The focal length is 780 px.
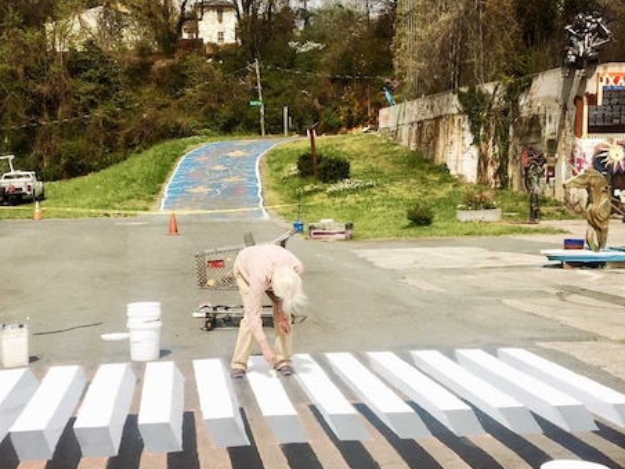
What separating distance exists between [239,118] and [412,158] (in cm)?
2371

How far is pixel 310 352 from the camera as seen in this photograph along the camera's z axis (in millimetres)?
9161

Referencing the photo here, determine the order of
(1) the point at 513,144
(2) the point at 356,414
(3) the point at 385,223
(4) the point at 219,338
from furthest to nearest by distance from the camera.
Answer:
(1) the point at 513,144
(3) the point at 385,223
(4) the point at 219,338
(2) the point at 356,414

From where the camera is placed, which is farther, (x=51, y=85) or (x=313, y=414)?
(x=51, y=85)

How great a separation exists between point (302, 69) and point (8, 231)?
1866 inches

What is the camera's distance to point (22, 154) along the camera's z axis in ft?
198

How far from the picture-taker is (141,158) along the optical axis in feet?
170

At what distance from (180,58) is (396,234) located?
4748 cm

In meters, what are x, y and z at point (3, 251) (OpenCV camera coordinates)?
(-8.12, 0.43, 20.69)

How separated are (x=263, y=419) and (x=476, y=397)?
182 centimetres

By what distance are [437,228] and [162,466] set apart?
20201 millimetres

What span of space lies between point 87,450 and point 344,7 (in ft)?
231

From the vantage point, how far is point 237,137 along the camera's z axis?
59.3 metres

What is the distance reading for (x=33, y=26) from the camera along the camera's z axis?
220 feet

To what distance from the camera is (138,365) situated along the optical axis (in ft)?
28.4

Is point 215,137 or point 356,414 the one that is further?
point 215,137

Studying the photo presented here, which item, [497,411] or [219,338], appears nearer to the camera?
[497,411]

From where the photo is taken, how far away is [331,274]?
16.1 metres

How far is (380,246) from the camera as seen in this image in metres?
21.5

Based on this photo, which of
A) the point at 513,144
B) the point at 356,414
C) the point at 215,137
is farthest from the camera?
the point at 215,137

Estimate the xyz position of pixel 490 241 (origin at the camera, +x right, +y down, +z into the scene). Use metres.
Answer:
(5.08, 0.20, 22.40)

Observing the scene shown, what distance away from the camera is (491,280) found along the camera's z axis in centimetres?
1519

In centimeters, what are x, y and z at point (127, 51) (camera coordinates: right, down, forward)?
(-1574, -1558, 6692)
